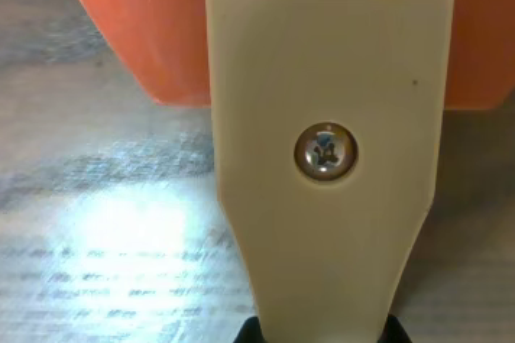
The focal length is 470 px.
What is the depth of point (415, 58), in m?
0.063
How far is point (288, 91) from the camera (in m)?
0.064
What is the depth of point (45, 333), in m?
0.103
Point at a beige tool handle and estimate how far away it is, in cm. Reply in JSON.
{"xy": [329, 51], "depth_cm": 6.2}
